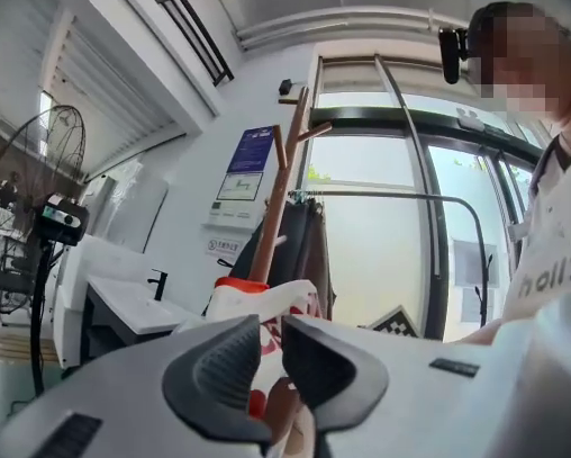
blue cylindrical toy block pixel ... No blue cylindrical toy block visible
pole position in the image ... (x=278, y=197)
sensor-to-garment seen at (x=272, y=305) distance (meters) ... 0.211
